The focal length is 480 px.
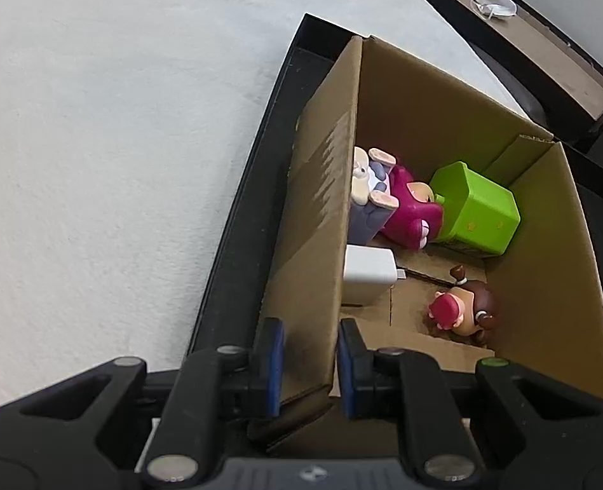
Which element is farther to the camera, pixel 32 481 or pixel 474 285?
pixel 474 285

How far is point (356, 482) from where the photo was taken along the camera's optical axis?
0.057 m

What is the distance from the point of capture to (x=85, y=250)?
23.1 cm

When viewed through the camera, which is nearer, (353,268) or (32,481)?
(32,481)

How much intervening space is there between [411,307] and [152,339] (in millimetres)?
152

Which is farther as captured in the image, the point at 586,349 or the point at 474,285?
the point at 474,285

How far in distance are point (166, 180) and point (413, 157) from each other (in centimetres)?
16.2

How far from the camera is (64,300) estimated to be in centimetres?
21.3

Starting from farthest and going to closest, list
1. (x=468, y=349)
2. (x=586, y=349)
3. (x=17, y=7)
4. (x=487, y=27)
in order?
(x=487, y=27) > (x=17, y=7) > (x=468, y=349) > (x=586, y=349)

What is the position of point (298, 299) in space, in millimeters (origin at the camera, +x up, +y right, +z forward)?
(-21, -1, 179)

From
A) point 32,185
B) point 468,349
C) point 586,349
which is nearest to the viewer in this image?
point 586,349

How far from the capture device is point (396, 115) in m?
0.286

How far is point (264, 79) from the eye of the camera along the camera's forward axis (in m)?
0.359

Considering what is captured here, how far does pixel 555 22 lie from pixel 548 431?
1104mm

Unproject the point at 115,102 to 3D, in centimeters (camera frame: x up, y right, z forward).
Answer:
(9.4, -12.5, 29.0)

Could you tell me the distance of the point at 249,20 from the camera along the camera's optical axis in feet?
1.309

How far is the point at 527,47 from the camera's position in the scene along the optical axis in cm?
74.1

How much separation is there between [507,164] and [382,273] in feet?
0.445

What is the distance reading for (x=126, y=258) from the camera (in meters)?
0.238

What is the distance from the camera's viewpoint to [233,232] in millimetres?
265

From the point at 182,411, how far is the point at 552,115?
667 mm

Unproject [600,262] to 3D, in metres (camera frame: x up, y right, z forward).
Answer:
(-0.022, 0.298, 0.407)

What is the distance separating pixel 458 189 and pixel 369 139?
6.7 centimetres
